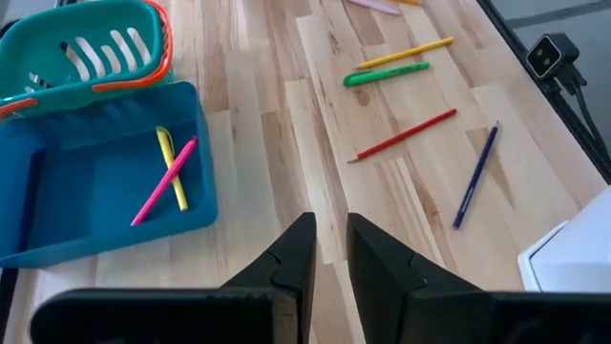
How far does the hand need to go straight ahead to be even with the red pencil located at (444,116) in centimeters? 34.3
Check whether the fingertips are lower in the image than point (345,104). yes
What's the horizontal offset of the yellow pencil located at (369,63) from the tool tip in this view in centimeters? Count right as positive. 8.7
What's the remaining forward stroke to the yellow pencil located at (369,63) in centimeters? 42.1
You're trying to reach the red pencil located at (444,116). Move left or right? right
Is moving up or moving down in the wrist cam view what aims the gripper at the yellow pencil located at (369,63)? up
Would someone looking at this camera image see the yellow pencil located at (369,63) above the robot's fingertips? yes
